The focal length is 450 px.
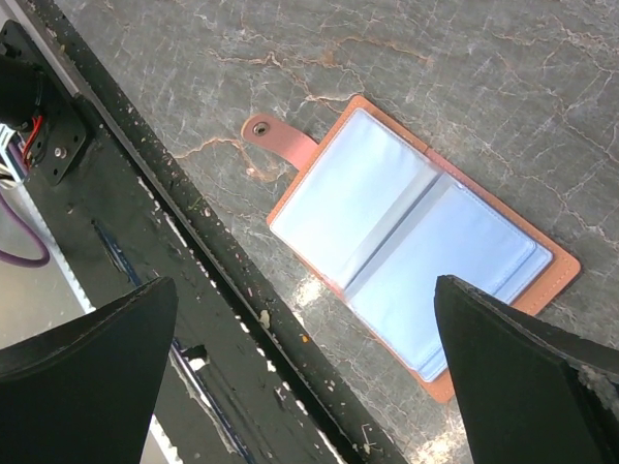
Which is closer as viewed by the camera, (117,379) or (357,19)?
(117,379)

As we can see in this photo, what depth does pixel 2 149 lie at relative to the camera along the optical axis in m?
0.473

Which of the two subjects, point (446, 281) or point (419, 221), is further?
point (419, 221)

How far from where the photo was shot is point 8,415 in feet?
0.218

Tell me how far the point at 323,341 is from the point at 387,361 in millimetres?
42

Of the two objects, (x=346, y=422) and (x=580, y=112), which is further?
(x=346, y=422)

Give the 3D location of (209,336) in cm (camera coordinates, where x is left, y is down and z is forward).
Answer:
(7.4, 7.7, 32.9)

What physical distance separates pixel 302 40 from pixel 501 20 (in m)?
0.127

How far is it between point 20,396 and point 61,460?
20mm

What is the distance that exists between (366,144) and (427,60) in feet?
0.202

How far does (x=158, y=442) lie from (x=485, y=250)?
11.21 inches

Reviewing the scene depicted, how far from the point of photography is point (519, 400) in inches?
3.57

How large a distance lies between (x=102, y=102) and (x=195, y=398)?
0.901ft

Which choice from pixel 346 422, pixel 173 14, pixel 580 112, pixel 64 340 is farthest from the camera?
pixel 173 14

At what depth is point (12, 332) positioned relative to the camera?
44.6 cm

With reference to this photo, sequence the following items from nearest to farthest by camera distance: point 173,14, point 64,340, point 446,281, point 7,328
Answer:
point 64,340 → point 446,281 → point 173,14 → point 7,328

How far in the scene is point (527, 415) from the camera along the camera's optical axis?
0.087 m

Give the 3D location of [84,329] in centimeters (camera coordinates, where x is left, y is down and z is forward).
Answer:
(4.9, 2.1, 9.6)

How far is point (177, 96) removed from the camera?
358 millimetres

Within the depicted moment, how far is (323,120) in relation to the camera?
0.293 meters

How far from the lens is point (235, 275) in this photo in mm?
329

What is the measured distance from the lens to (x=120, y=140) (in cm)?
39.6

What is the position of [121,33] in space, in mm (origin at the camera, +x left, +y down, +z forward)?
(167, -176, 395)
